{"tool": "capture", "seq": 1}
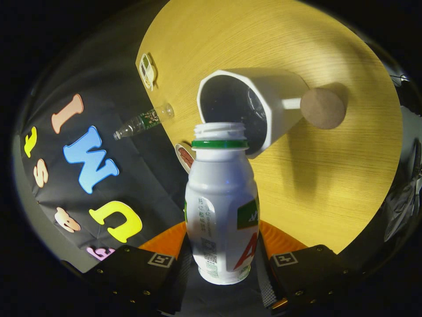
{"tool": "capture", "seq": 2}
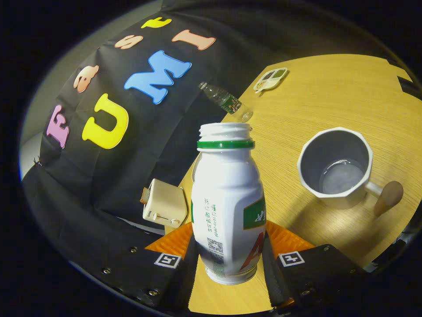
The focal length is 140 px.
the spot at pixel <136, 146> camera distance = 72.2 centimetres.
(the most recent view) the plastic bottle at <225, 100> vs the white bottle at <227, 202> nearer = The white bottle.
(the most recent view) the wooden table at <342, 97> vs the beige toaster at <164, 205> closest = The wooden table.
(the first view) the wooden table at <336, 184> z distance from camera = 19.2 centimetres.
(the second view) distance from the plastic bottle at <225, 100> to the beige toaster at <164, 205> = 46.2 centimetres.
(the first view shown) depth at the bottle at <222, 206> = 7.9 centimetres.
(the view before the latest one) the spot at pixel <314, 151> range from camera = 20.3 centimetres.
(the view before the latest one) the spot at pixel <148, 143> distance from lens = 74.3 centimetres.
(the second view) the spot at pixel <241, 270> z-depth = 8.8 centimetres.
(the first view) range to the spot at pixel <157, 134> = 76.1 centimetres.
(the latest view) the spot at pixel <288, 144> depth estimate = 30.8 centimetres.
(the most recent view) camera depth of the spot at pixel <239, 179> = 8.1 centimetres.
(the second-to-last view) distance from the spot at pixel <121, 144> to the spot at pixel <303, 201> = 85.2 centimetres.
